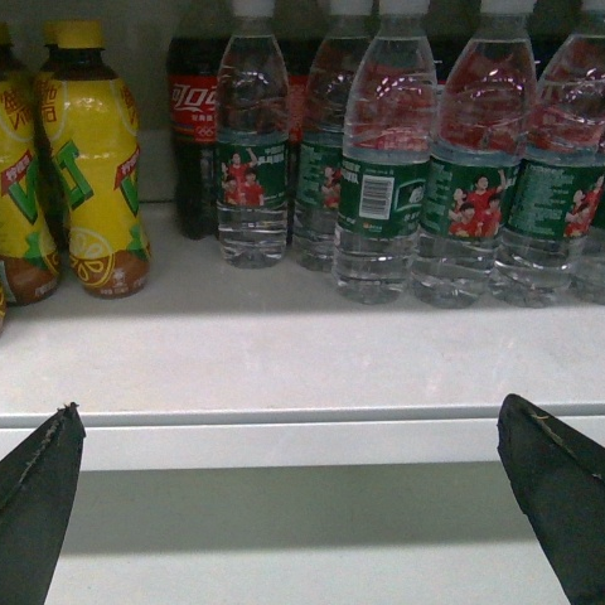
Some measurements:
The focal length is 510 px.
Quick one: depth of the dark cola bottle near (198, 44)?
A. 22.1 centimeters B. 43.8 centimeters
B.

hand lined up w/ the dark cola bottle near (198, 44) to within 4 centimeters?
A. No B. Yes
A.

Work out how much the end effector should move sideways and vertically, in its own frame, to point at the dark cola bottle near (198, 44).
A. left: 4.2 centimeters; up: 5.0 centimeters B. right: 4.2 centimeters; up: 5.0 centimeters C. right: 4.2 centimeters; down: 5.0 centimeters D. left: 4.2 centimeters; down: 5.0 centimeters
A.

